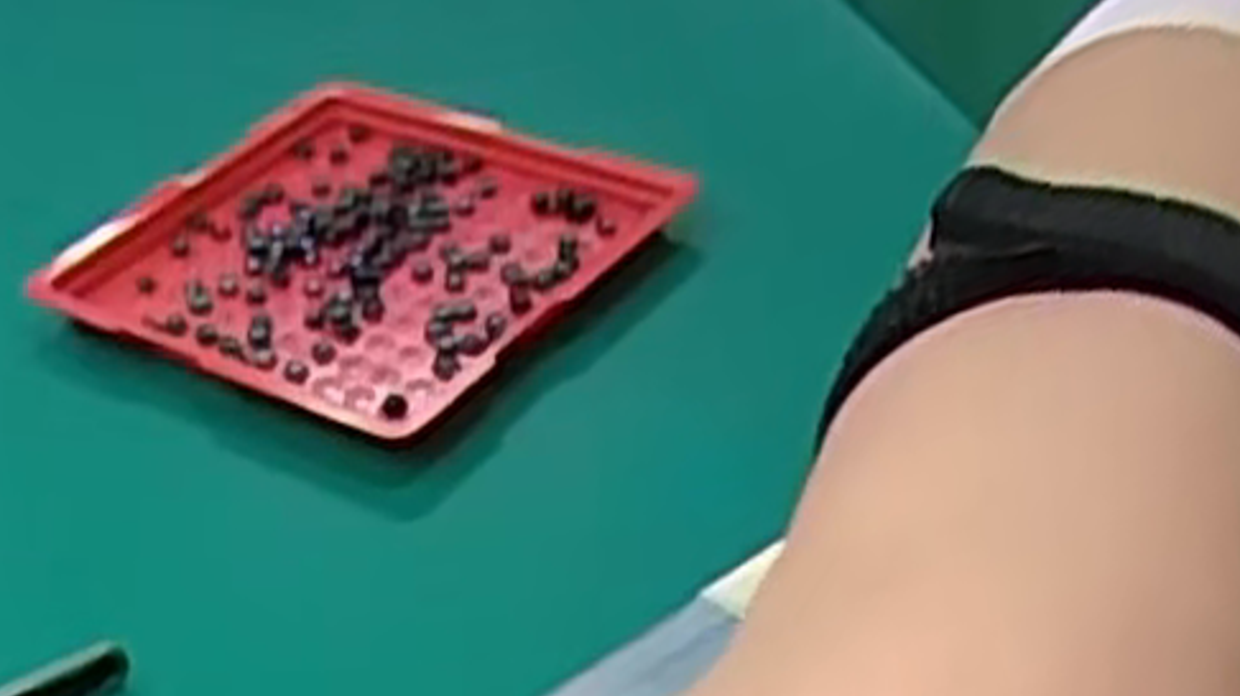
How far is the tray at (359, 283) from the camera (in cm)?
41.6
